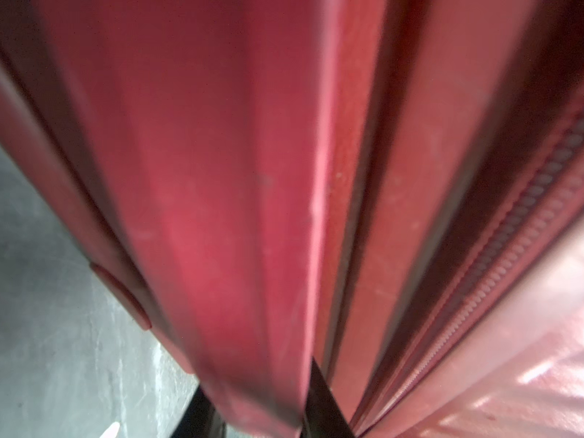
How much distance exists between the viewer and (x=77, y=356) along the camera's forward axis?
8.9 cm

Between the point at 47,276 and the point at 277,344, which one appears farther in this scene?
the point at 47,276

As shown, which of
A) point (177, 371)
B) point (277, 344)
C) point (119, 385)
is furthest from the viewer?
point (177, 371)

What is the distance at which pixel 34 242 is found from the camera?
7.2 cm

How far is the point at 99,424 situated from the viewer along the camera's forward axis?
10.1 centimetres

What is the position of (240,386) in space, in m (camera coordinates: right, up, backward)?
(-0.013, -0.039, -0.059)

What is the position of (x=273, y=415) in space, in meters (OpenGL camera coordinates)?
(-0.005, -0.047, -0.061)

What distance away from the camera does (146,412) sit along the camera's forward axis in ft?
0.436

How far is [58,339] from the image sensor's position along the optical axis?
0.082 metres

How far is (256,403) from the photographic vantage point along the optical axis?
60 mm

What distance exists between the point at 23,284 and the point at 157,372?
3.88 inches

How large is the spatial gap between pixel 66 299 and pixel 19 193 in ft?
0.130

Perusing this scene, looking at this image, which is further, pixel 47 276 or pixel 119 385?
pixel 119 385

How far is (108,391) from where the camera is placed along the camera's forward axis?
10.6cm

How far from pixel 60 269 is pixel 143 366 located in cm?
7.6

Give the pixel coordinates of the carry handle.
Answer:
(250, 264)

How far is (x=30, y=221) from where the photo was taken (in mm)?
71

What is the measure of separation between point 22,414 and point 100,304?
38 mm
